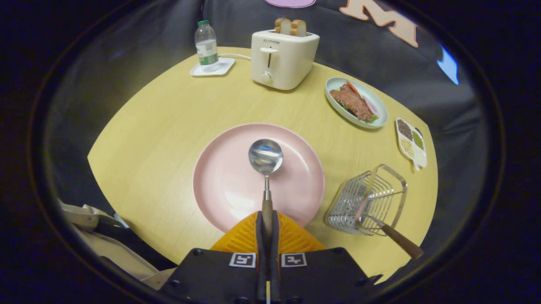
distance from camera to pixel (219, 81) ... 37 cm
pixel (324, 226) range from camera ... 21 cm
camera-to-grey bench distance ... No grey bench in view
